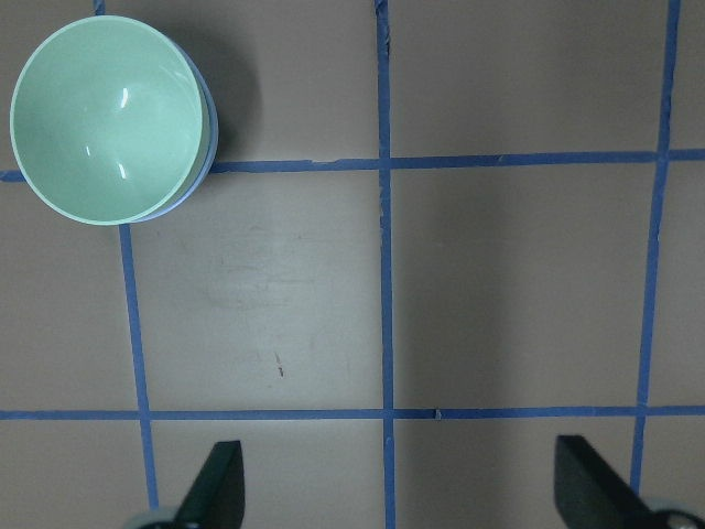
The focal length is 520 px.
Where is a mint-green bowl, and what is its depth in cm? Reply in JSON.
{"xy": [111, 126], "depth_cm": 45.3}
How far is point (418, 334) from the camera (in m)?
0.50
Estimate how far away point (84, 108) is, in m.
0.44
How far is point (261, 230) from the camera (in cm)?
47.9
